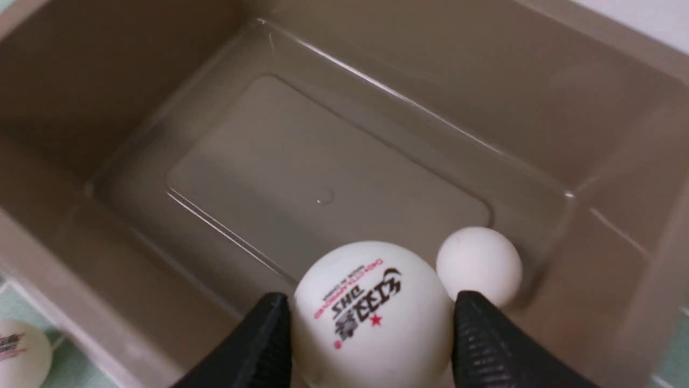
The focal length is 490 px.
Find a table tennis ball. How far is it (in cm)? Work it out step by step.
Pixel: (372, 303)
Edges: (292, 314), (451, 314)
Apparent size = 451 - 292 = 159 px
Physical size ≈ 3.5 cm
Distance from the camera = focal length · physical size / apparent size = 490 · 3.5 / 159 = 10.8 cm
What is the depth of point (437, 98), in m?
0.295
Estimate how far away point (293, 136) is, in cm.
29.9
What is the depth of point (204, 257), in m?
0.269
